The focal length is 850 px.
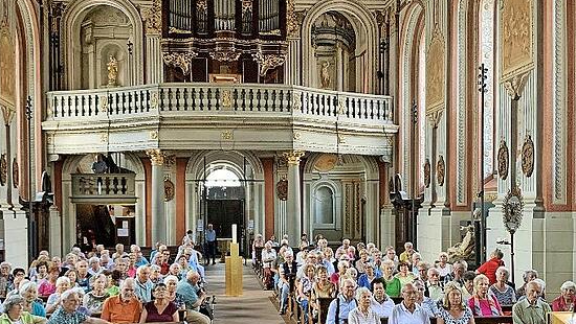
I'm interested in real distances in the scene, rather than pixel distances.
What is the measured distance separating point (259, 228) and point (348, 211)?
23.1ft

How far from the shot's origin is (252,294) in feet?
66.0

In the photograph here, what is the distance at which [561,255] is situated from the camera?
13.9 meters

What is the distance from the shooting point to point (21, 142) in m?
21.8

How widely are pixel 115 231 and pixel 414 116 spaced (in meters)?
10.3

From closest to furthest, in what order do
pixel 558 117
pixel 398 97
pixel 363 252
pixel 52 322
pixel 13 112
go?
pixel 52 322 → pixel 558 117 → pixel 363 252 → pixel 13 112 → pixel 398 97

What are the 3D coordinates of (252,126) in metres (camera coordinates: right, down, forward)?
(-0.92, -0.92, 22.37)

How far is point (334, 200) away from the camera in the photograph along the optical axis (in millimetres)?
33998

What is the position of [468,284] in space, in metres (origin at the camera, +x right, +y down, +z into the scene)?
(2.73, 1.86, 12.83)

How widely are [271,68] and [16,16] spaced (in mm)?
7574

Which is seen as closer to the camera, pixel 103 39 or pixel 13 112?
pixel 13 112

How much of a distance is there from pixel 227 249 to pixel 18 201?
9.69 m

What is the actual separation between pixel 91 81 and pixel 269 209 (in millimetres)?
6808

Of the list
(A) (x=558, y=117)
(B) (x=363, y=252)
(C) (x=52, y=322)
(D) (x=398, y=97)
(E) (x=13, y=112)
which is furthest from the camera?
(D) (x=398, y=97)

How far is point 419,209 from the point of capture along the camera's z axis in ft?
73.2

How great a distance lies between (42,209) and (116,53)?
5849 mm

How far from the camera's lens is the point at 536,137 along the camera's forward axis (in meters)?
14.6

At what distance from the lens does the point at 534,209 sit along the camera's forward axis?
14251mm

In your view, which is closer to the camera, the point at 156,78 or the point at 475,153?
the point at 475,153

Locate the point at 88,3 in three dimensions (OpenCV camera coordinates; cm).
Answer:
(-592, -470, 2523)

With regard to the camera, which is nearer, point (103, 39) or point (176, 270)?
point (176, 270)

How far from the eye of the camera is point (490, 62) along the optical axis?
1843 cm

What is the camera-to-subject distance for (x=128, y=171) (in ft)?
85.5
